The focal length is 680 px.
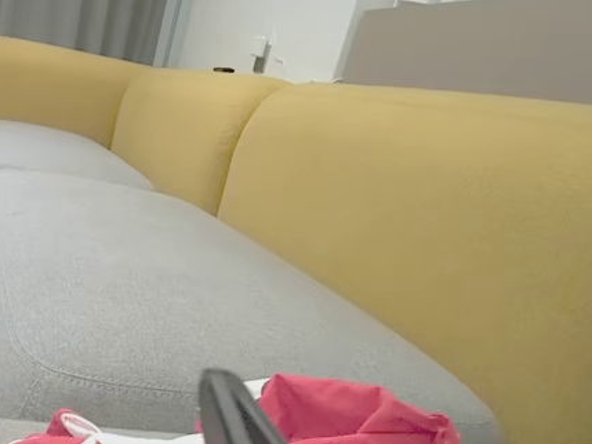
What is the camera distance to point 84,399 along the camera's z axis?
54.9 centimetres

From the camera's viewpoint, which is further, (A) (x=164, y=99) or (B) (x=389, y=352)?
(A) (x=164, y=99)

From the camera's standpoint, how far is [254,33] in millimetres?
2535

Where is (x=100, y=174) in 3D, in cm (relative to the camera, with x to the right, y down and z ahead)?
(-48.9, -13.3, 174.0)

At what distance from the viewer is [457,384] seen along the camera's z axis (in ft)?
2.776

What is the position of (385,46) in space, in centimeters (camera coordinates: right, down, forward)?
(19.4, -41.3, 186.7)

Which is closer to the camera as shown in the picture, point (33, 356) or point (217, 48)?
point (33, 356)

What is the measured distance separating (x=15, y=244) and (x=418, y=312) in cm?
55.7

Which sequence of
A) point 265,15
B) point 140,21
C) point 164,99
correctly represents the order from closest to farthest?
point 164,99
point 265,15
point 140,21

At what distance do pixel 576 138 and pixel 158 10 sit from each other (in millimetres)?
3003

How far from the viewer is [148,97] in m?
2.372

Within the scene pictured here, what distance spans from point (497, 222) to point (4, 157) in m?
1.193

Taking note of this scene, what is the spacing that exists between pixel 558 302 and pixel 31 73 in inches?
87.82

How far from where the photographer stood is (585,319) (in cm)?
82.2

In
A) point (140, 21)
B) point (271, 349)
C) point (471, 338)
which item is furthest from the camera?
point (140, 21)

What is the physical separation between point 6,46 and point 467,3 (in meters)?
1.698

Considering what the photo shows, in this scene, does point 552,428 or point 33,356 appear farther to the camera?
point 552,428

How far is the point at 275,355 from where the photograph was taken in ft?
2.288

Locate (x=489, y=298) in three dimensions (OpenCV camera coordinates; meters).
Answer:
(0.224, 0.098, 0.927)

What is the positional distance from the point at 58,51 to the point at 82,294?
7.190 ft

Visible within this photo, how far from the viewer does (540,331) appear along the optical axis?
0.859 meters

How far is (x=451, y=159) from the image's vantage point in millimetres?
1064

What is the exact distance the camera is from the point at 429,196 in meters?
1.073
